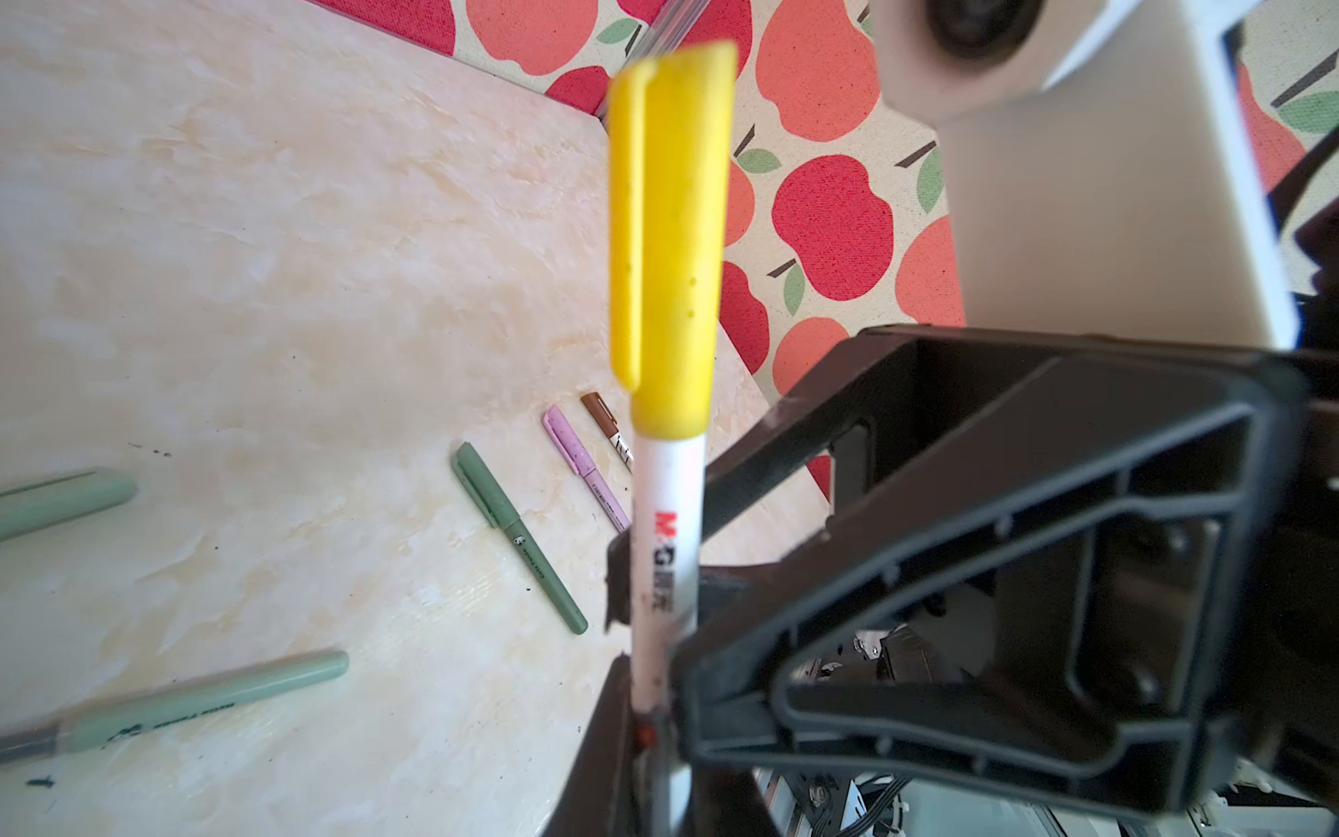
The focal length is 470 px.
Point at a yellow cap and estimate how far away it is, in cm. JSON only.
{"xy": [671, 97], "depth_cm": 5.0}
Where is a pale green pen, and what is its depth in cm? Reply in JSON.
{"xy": [109, 722], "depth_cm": 16.2}
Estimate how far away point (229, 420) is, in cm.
23.3
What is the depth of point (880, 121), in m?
0.587
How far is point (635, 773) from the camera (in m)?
0.071
